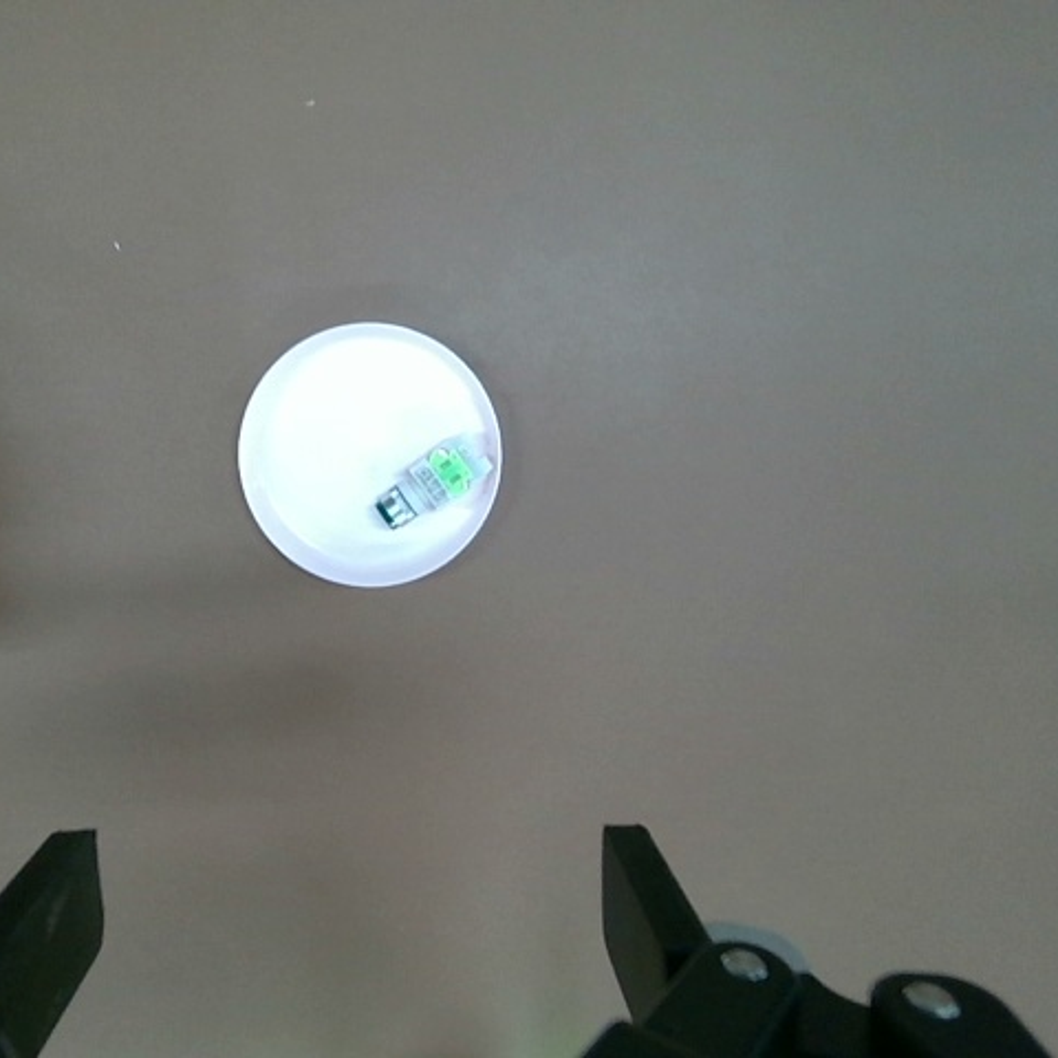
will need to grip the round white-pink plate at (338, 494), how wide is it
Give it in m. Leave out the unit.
0.185

